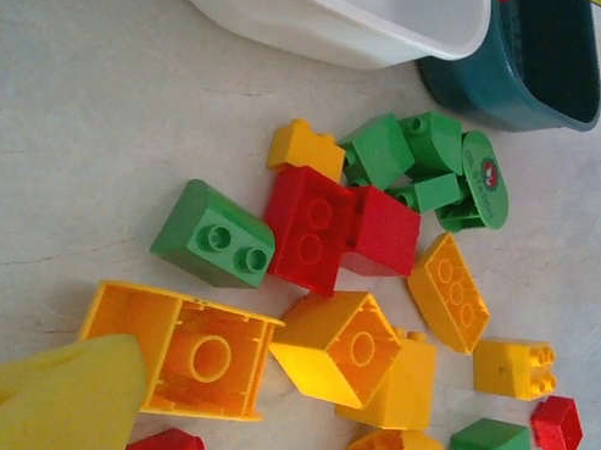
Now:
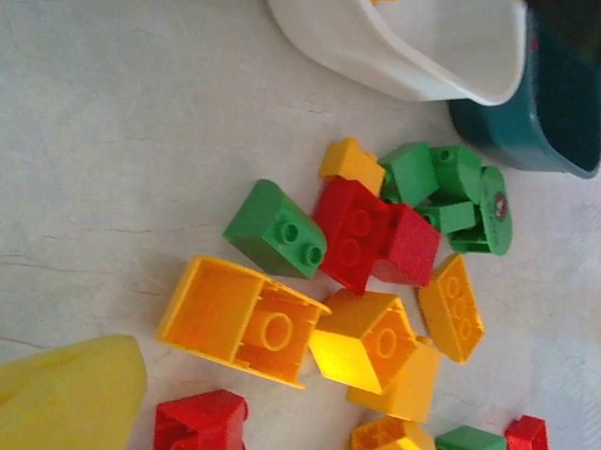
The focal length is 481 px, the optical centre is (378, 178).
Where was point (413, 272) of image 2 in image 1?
[390, 261]
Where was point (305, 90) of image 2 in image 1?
[236, 72]
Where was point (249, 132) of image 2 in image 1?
[169, 127]
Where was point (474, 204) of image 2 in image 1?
[458, 175]
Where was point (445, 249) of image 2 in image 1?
[433, 229]
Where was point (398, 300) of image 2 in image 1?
[370, 297]
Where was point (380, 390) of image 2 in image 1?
[361, 404]
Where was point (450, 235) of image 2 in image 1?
[437, 214]
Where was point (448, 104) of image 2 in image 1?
[415, 68]
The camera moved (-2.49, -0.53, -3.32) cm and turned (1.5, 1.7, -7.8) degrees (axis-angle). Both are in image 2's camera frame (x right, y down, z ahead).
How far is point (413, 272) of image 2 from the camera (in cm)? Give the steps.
Match in image 1: (390, 261)
Lens distortion: small
Corrected for the turn = (390, 261) rotated by (-1.5, -1.7, 7.8) degrees = (364, 274)
Shift in x = 364 - 413 = -49 px
Pixels from centre = 364 - 378 = -14 px
Depth = (focal length × move right - pixels from centre × move ahead) / shift = (481 × (-2.49) - (-14) × (-3.32)) / (-49) = (-1197.69 - 46.48) / (-49) = -1244.17 / (-49) = 25.4 cm
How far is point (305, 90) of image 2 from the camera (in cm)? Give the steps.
Match in image 1: (236, 72)
Lens distortion: small
Corrected for the turn = (236, 72) rotated by (-1.5, -1.7, 7.8) degrees = (236, 65)
Shift in x = 236 - 305 = -69 px
Pixels from centre = 236 - 378 = -142 px
Depth = (focal length × move right - pixels from centre × move ahead) / shift = (481 × (-2.49) - (-142) × (-3.32)) / (-69) = (-1197.69 - 471.44) / (-69) = -1669.13 / (-69) = 24.2 cm
